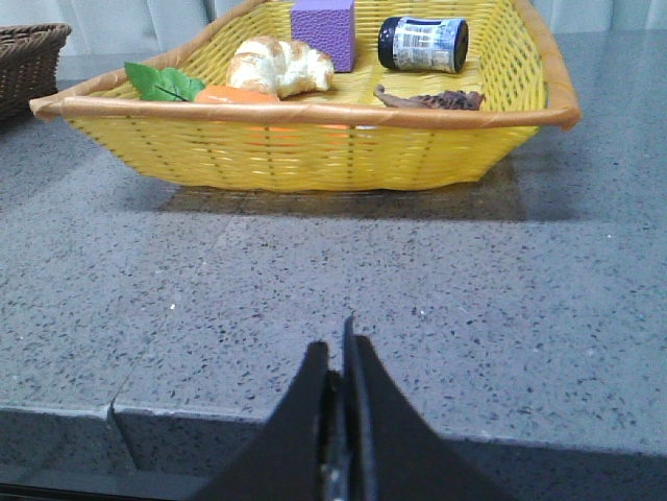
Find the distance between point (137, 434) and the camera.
0.195 meters

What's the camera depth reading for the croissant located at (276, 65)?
0.457 meters

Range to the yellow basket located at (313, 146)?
0.276 meters

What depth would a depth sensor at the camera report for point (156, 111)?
0.271 meters

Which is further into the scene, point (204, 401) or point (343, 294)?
Point (343, 294)

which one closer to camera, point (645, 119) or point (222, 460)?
Point (222, 460)

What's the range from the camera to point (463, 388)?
0.188 meters

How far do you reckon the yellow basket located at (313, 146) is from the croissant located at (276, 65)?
0.211 meters

